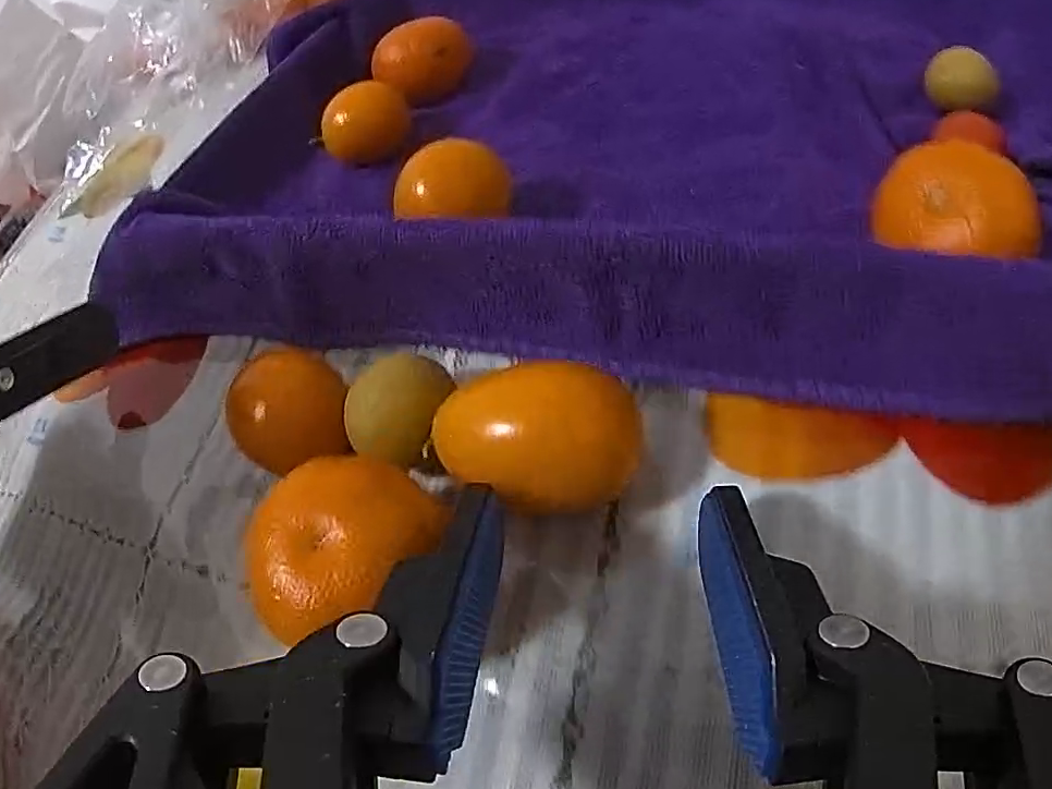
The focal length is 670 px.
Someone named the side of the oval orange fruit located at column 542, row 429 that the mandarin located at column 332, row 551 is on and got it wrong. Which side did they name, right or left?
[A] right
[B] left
[A]
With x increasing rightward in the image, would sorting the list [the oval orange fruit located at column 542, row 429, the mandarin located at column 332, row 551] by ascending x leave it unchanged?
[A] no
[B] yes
[A]
